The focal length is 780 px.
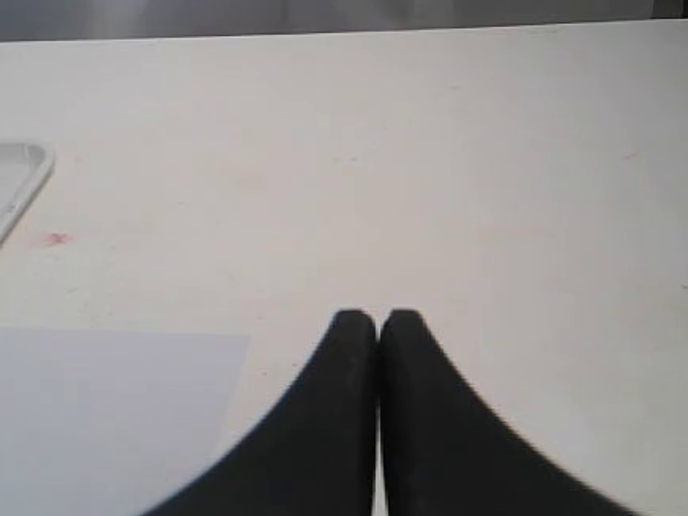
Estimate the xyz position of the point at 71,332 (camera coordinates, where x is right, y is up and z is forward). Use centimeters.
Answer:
(-13.2, -3.5, 38.7)

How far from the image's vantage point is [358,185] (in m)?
0.478

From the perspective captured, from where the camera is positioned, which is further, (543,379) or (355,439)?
(543,379)

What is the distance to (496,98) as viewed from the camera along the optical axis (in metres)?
0.560

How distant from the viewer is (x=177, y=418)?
0.342 meters

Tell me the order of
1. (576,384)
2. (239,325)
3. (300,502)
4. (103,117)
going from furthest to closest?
(103,117) > (239,325) > (576,384) > (300,502)

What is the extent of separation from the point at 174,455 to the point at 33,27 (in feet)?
2.053

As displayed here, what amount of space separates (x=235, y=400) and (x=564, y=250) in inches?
7.57

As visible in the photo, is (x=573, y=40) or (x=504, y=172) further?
(x=573, y=40)

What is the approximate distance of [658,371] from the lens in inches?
13.73

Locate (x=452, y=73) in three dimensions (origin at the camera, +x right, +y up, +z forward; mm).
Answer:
(84, 144, 596)

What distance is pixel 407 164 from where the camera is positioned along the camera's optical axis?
493 millimetres

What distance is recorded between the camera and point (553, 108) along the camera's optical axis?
0.545m

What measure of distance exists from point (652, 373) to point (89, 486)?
241 mm

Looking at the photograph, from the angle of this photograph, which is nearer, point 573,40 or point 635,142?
point 635,142

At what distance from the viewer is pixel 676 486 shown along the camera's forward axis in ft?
0.997

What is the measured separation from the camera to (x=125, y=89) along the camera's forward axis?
1.956 feet

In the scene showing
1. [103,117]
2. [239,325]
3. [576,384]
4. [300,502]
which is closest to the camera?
[300,502]

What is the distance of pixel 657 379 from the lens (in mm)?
345

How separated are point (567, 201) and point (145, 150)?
27.5 centimetres

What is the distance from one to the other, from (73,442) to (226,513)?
0.961 feet

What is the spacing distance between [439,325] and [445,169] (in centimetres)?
14.3

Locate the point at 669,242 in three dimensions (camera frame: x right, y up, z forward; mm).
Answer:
(177, 9, 420)
